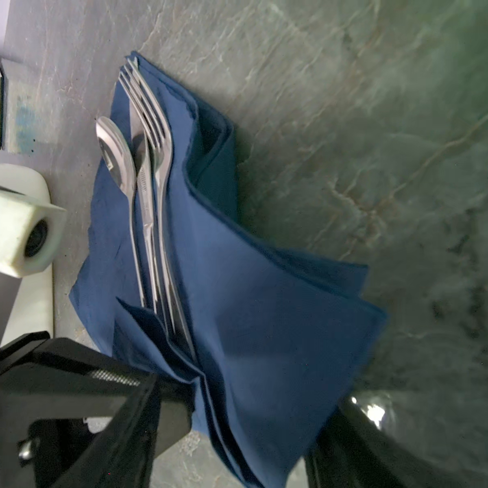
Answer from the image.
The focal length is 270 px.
> Dragging the spoon at x=116, y=155 to the left in the image: away from the centre or toward the centre?
away from the centre
> Mirror this picture across its vertical midline: is the fork at x=141, y=95 now left or right of centre?
right
